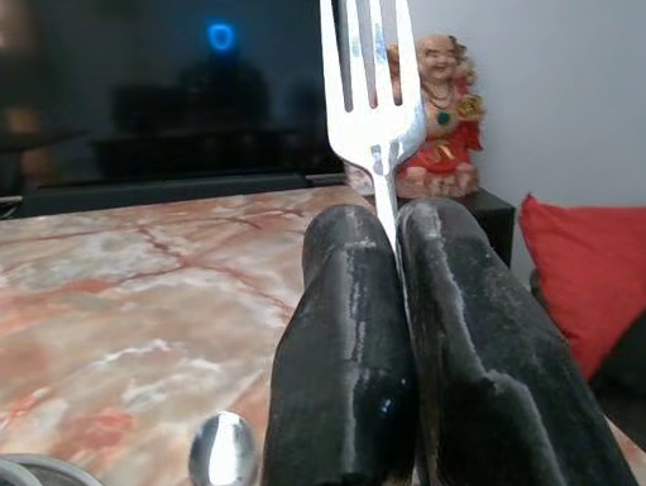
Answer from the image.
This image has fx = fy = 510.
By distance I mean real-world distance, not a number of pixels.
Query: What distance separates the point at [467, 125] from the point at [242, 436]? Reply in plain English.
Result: Best guess: 136.4 cm.
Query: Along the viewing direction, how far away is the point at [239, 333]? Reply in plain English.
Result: Estimated at 47.6 cm.
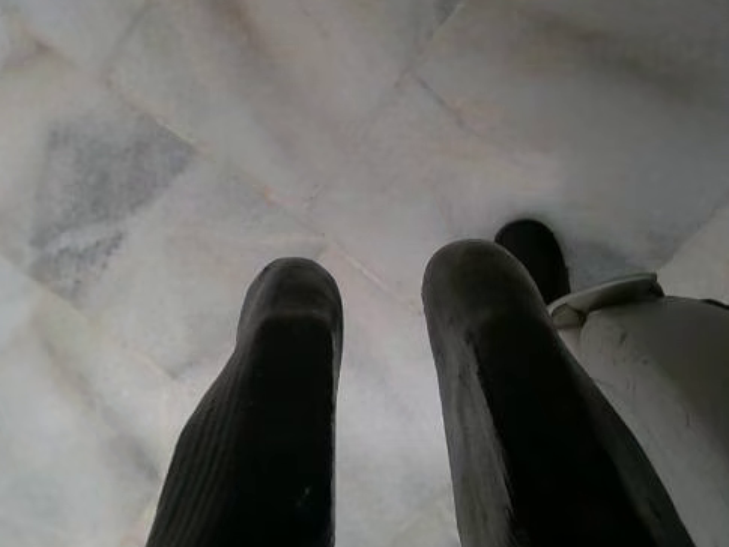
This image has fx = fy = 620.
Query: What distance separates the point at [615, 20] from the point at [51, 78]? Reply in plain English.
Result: Best guess: 62.7 cm.
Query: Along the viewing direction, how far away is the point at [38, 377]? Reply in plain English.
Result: Estimated at 77.7 cm.
